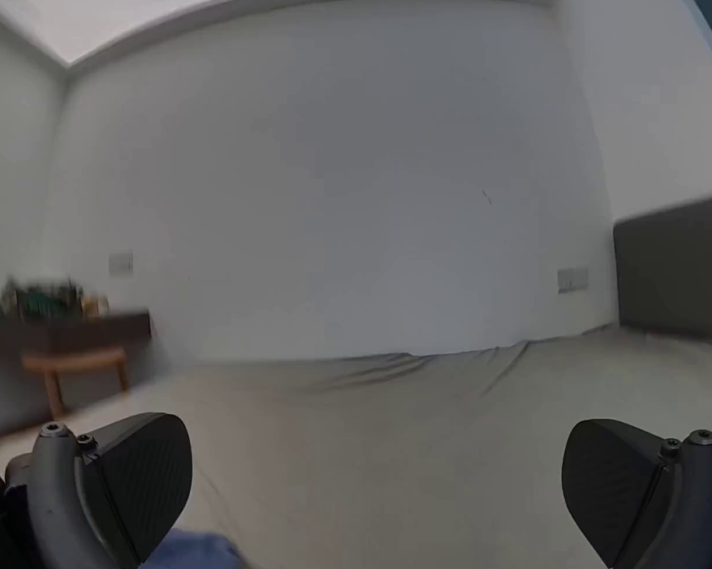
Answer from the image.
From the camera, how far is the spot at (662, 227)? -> 90.1 centimeters
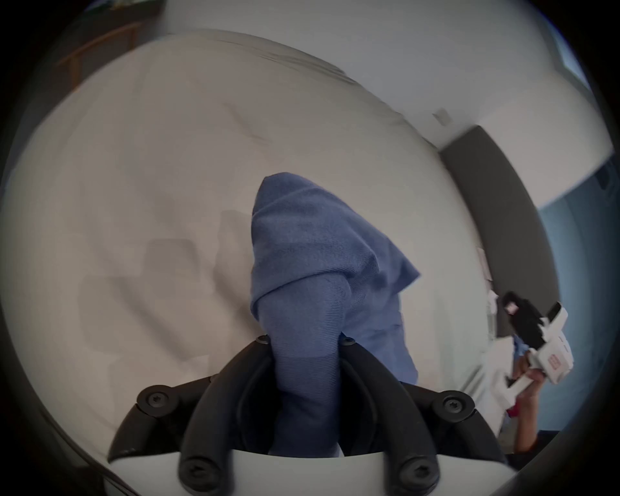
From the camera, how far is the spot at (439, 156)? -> 116.5 centimeters
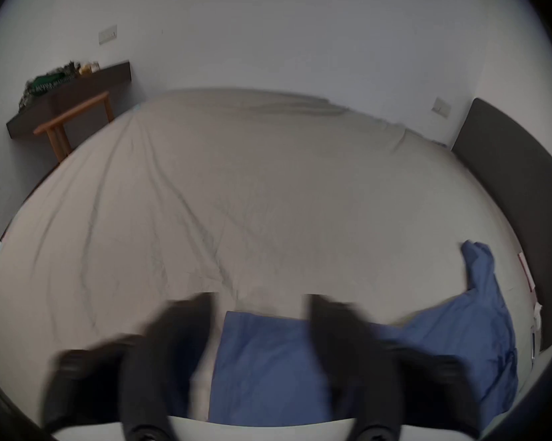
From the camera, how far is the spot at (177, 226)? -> 25.2 centimeters
